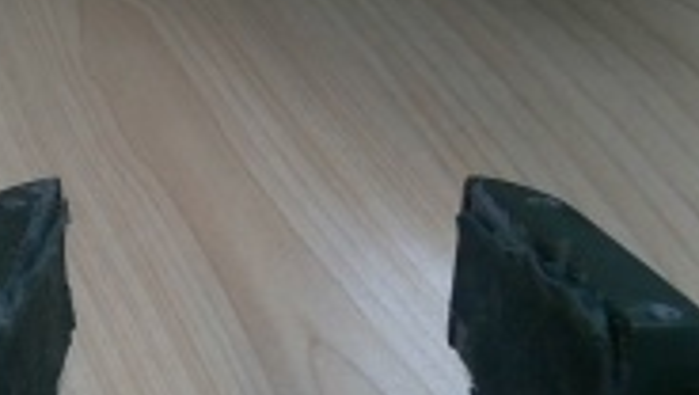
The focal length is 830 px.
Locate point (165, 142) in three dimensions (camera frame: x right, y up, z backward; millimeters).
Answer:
(-47, 14, -206)

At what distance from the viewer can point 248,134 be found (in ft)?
0.678

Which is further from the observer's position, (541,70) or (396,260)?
(541,70)

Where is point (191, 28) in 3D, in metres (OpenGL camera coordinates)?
(-0.044, 0.047, -0.225)

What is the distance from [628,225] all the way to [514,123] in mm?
35

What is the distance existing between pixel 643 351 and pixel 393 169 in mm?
128

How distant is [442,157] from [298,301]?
0.049m

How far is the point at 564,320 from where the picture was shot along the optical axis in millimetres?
82

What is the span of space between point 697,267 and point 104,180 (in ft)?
0.440

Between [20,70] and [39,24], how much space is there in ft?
0.055

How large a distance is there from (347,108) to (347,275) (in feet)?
0.149

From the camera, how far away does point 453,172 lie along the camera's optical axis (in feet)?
0.657

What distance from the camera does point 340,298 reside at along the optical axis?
185 millimetres

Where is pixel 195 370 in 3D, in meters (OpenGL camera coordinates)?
(-0.034, -0.038, -0.177)

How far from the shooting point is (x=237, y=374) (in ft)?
0.578

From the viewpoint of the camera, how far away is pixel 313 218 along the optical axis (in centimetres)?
19.5

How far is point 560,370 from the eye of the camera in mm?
83

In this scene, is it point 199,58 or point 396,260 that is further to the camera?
point 199,58

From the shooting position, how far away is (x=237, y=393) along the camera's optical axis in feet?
0.571

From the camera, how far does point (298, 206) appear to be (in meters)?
0.196
